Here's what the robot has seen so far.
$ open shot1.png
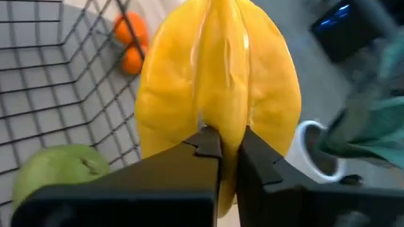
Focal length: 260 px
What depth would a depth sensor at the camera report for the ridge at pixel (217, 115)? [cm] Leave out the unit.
9.3
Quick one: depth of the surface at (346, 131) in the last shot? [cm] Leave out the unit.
33.2
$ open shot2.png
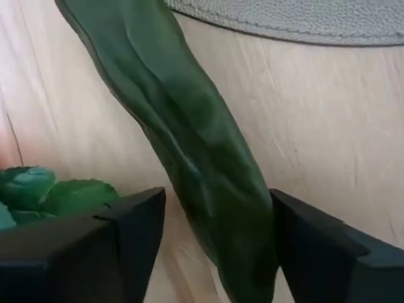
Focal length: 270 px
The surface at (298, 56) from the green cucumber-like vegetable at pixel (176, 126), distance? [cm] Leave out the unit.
5.6
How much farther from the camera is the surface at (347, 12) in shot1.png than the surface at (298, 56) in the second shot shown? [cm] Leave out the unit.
230.0
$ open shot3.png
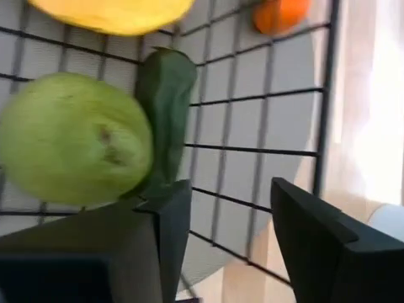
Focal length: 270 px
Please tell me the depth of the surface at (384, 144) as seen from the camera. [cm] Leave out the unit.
33.9
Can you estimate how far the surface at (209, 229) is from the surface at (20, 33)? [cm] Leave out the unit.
19.8
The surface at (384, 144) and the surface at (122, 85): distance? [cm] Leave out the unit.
31.8
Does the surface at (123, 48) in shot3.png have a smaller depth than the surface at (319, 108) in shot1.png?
Yes
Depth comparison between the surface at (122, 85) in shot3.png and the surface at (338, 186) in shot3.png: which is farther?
surface at (338, 186) in shot3.png
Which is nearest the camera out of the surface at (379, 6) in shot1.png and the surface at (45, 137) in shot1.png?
surface at (45, 137) in shot1.png
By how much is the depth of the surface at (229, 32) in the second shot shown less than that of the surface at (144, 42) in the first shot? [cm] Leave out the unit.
22.8
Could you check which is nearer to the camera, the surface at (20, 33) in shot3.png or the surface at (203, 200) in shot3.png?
surface at (20, 33) in shot3.png
